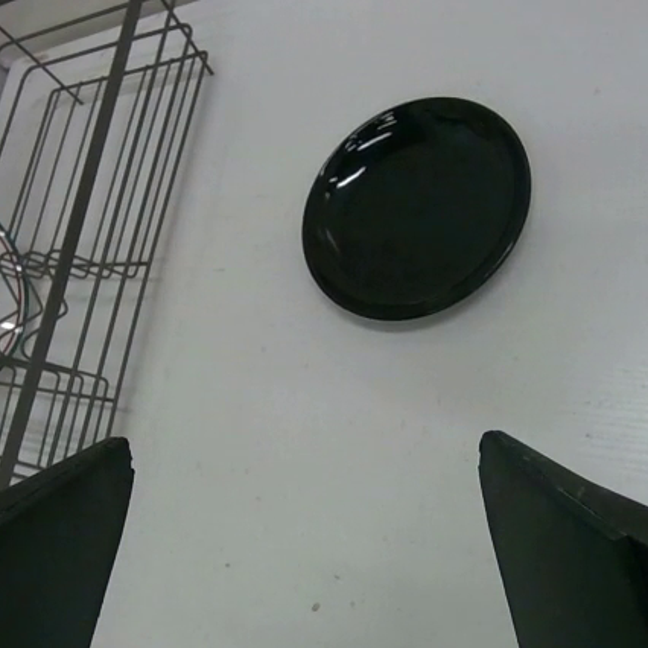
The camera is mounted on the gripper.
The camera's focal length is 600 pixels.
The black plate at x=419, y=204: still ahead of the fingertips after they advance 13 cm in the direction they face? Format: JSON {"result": true}
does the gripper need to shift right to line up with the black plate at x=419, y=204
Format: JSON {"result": true}
